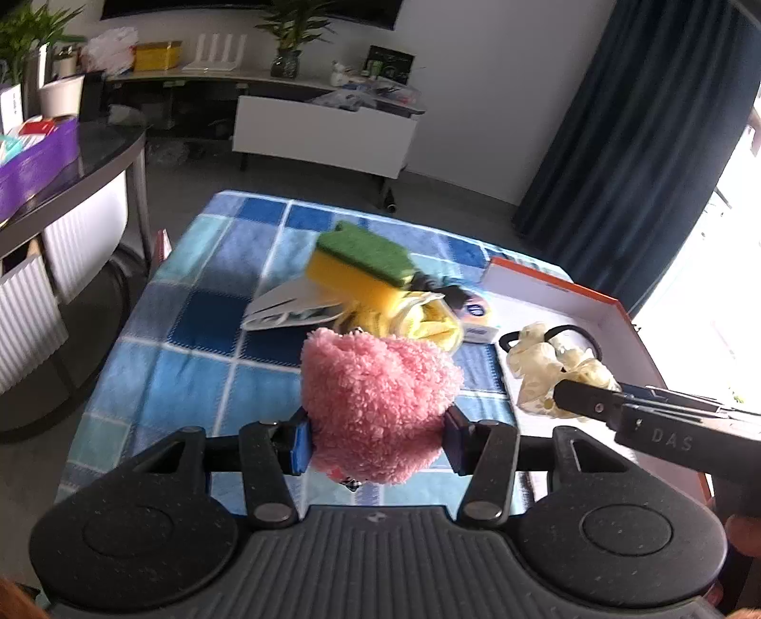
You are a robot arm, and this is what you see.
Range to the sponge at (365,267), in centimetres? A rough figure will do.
22 cm.

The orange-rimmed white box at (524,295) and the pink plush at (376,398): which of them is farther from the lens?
The orange-rimmed white box.

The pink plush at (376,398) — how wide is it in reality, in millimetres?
49 mm.

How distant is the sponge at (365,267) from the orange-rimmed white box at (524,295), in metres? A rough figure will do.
0.27 m.

